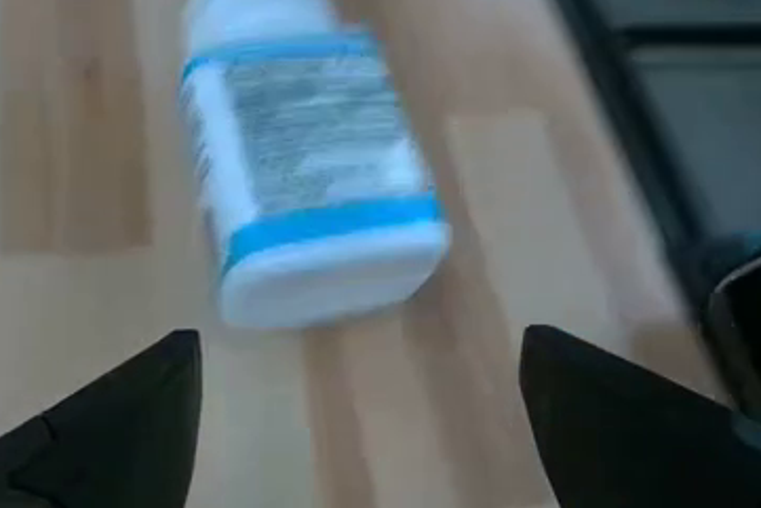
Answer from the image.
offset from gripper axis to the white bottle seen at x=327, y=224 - 0.005 meters left, 0.012 meters up
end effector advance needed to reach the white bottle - 0.033 meters
